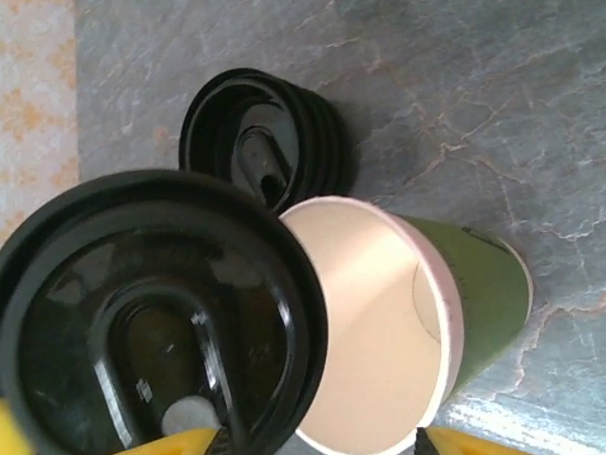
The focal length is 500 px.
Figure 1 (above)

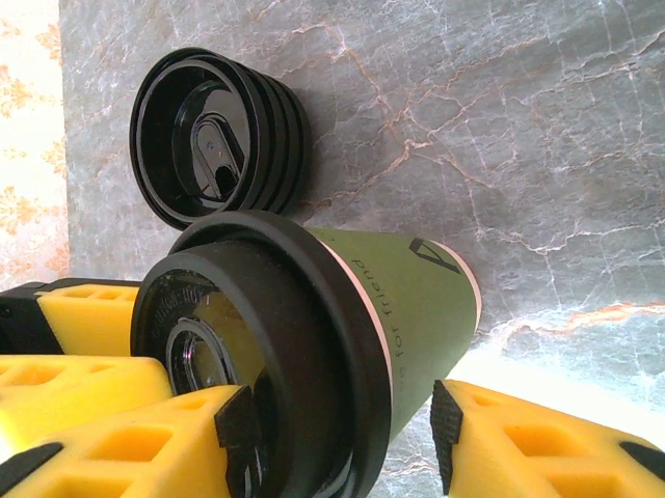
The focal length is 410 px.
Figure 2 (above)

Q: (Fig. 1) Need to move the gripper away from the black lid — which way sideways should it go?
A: right
